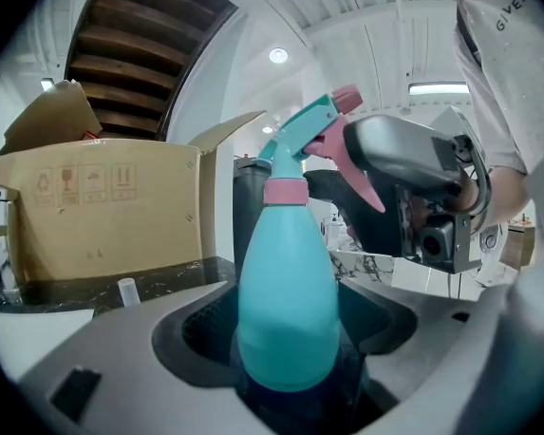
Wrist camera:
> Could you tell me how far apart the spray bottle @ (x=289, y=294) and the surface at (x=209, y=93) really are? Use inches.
45.8
